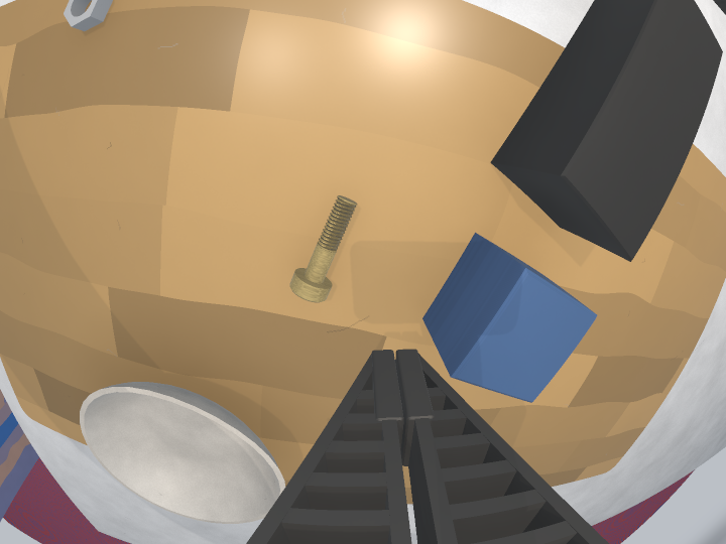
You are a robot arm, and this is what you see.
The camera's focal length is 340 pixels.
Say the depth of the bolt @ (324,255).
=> about 11.9 cm
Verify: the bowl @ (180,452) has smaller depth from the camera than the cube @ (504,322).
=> no
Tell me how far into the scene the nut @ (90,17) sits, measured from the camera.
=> about 7.4 cm
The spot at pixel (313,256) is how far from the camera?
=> about 12.1 cm
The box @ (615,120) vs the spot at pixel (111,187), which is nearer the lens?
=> the box @ (615,120)
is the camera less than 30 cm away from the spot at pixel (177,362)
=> yes
